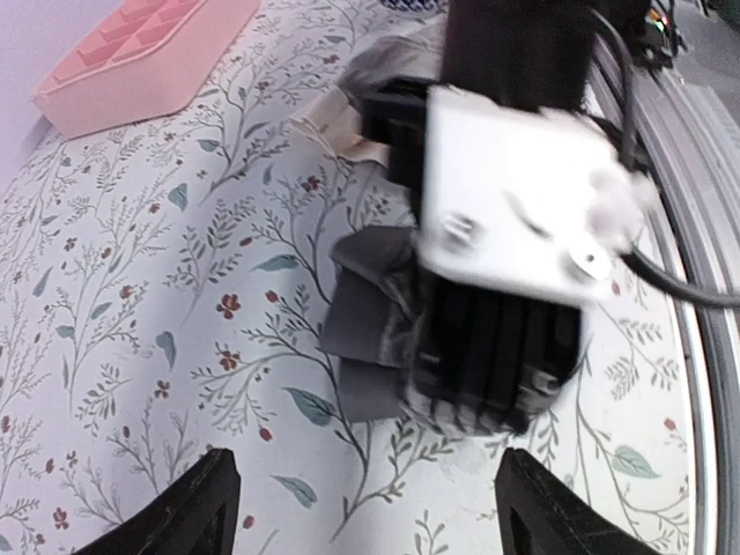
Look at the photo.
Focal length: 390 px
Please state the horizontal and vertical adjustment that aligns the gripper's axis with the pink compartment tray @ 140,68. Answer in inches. left 9 / up 5
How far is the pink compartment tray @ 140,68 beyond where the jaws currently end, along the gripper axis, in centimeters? 30
